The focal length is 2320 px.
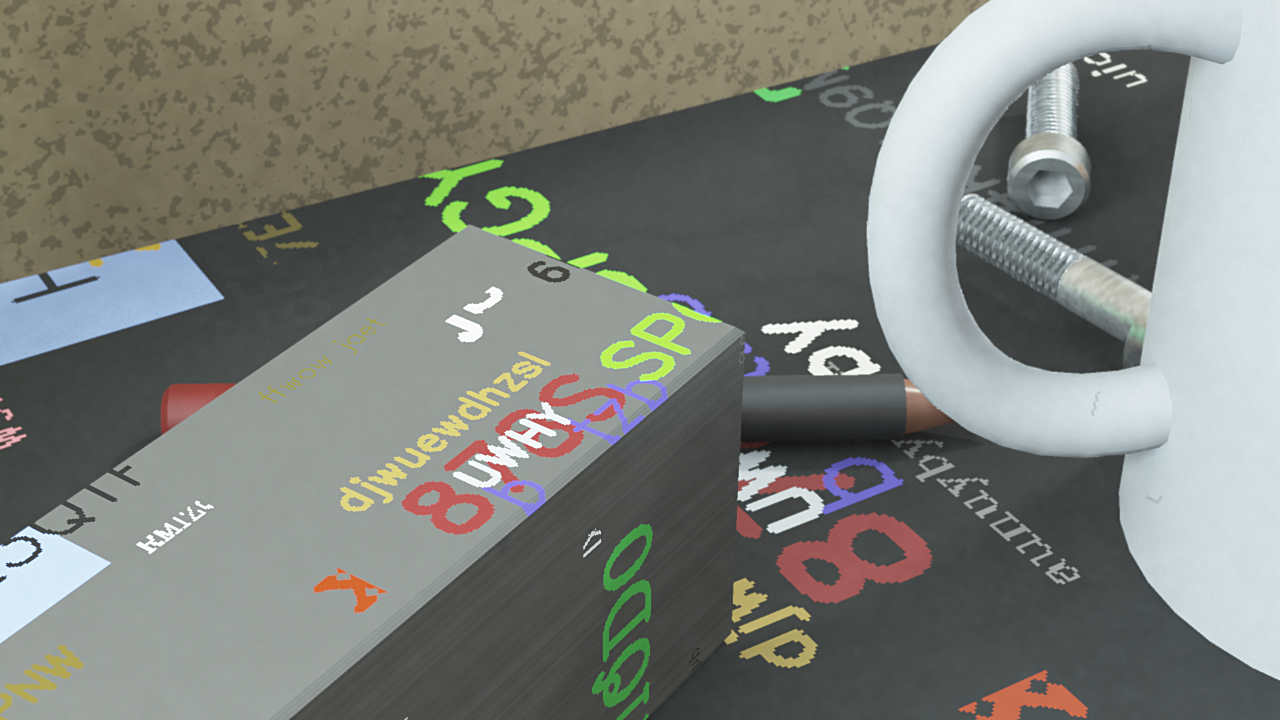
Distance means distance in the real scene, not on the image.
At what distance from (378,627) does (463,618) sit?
0.50 inches

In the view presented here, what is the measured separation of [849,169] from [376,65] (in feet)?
0.250

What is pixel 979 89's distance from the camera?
0.796 ft

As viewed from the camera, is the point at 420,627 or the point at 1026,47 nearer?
the point at 420,627

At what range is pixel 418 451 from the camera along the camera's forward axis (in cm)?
23.0

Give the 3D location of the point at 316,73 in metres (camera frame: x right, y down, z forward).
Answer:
(-0.048, -0.042, 0.343)

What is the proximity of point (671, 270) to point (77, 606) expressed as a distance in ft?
0.481

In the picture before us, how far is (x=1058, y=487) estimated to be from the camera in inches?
11.77

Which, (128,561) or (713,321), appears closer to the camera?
(128,561)

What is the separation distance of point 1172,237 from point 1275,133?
2.9cm

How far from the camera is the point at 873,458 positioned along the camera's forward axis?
0.304 meters

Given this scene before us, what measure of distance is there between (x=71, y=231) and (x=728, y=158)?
0.103 meters

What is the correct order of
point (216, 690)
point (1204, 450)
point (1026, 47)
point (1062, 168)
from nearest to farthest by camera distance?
point (216, 690)
point (1026, 47)
point (1204, 450)
point (1062, 168)

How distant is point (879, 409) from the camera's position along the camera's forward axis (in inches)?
11.85

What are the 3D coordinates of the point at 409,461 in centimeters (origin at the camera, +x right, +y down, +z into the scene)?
(-2.3, 1.0, 22.8)

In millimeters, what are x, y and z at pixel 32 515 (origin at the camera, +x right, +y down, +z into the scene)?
(-76, 20, 292)

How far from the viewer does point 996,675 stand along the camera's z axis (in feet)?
0.884

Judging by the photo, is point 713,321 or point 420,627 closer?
point 420,627

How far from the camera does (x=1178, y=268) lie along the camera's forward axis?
265 mm

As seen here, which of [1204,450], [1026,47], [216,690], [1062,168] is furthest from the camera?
[1062,168]

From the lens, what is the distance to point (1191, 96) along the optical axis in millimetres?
259

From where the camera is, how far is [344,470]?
0.744ft
